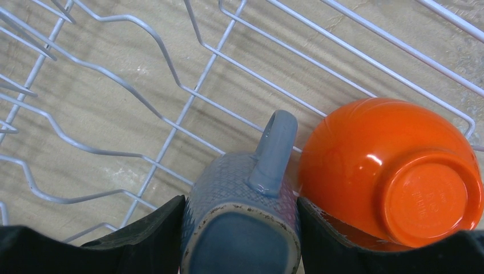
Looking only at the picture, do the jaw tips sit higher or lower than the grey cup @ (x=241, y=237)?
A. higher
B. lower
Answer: A. higher
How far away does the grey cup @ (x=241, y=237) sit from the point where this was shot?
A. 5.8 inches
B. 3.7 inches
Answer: B. 3.7 inches
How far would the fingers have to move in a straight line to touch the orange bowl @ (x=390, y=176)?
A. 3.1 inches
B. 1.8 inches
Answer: A. 3.1 inches
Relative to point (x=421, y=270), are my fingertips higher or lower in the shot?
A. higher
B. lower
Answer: A. higher
